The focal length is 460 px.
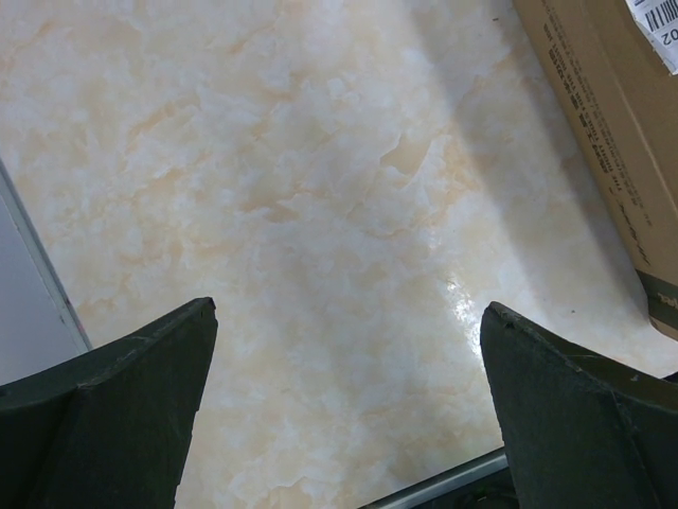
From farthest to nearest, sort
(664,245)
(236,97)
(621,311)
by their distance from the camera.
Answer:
(236,97) > (621,311) > (664,245)

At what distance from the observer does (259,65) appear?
0.38 meters

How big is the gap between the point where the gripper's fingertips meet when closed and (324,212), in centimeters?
23.5

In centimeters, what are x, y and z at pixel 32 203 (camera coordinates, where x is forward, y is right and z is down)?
(41.8, -28.1, -4.7)

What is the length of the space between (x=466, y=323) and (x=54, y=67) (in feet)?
1.39

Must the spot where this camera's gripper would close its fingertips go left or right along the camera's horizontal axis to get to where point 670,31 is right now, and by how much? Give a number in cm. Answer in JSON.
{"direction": "right", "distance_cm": 14.6}

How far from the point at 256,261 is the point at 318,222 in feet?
0.20

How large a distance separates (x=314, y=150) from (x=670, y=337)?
299 millimetres

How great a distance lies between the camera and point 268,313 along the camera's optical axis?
0.39 metres

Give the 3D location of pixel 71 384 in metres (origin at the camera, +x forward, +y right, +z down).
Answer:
(0.080, -0.047, 0.023)

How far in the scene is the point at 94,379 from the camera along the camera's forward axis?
0.274 feet

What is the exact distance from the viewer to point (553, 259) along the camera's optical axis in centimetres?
35.2

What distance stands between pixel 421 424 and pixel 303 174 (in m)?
0.23

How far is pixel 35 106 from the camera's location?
41.4 centimetres

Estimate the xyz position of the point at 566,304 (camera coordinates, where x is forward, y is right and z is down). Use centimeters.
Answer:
(35.2, 17.6, 3.9)

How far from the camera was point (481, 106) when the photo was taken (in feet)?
1.17

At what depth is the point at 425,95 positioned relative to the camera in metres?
0.36

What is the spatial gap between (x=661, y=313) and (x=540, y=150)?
145 mm

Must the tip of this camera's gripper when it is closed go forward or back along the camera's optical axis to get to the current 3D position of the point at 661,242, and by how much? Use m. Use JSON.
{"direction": "forward", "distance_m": 0.112}

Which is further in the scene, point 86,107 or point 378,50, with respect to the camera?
point 86,107

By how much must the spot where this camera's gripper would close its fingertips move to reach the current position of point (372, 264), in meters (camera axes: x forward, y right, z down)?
(0.224, 0.026, -0.011)

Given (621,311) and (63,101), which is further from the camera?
(63,101)

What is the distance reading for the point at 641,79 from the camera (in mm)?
217

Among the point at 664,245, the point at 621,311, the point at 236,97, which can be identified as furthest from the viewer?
the point at 236,97

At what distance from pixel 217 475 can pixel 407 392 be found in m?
0.18

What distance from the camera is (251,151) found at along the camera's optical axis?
38.5 centimetres
